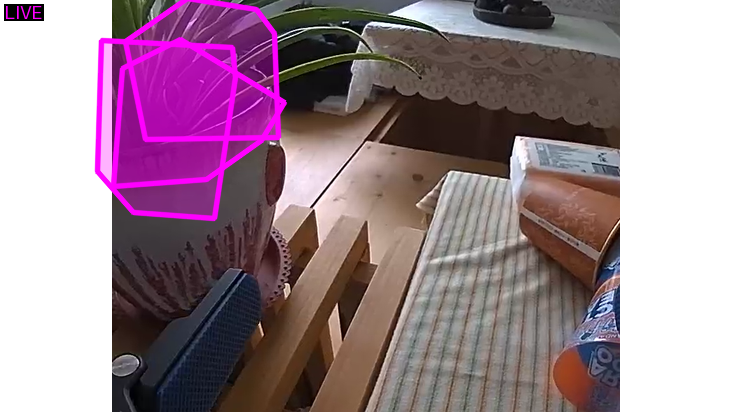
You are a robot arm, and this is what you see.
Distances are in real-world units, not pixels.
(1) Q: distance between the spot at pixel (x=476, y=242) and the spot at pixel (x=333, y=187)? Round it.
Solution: about 67 cm
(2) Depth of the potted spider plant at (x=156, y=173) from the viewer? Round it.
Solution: about 19 cm
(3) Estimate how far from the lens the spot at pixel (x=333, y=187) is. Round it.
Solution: about 99 cm
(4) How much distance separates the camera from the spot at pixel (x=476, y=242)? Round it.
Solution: about 34 cm
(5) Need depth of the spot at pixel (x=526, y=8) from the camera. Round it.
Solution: about 108 cm
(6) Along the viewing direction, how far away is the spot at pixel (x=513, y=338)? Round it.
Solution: about 26 cm
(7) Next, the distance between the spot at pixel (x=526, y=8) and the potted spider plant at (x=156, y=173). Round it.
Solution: about 119 cm
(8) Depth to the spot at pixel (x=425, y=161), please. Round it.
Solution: about 109 cm
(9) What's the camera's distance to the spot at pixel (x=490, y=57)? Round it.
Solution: about 96 cm
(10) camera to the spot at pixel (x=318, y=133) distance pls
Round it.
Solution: about 123 cm
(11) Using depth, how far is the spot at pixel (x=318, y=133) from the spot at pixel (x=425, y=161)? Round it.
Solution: about 34 cm
